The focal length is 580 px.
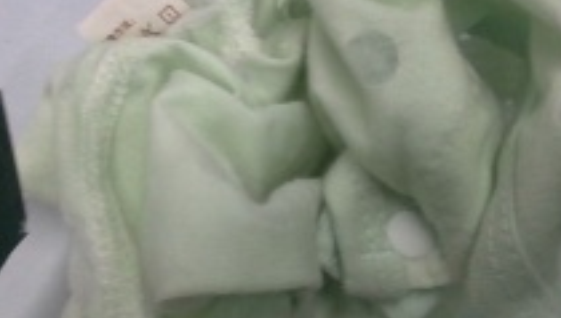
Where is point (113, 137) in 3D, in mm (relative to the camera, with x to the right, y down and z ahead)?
(-31, -4, 106)

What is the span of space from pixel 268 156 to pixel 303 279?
2.8cm

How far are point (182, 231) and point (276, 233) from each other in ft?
0.05

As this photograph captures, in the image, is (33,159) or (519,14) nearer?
(519,14)

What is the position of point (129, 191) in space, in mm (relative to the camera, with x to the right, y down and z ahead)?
(-27, 6, 103)

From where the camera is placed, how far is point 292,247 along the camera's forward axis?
89mm

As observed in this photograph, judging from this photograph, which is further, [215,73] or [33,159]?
[33,159]

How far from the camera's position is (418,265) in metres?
0.11

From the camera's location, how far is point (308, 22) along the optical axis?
119 millimetres

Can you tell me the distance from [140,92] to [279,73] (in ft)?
0.09

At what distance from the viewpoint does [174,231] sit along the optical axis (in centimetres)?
8.6

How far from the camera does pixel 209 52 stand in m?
0.11

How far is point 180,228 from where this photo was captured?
0.281 feet

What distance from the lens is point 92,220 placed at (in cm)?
9.9

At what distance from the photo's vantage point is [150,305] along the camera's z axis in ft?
0.30

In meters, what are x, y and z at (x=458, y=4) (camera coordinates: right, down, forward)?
(0.034, -0.030, 0.112)

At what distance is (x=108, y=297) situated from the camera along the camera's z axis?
0.09m

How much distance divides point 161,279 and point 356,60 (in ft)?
0.17

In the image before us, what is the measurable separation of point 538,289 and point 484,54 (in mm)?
46
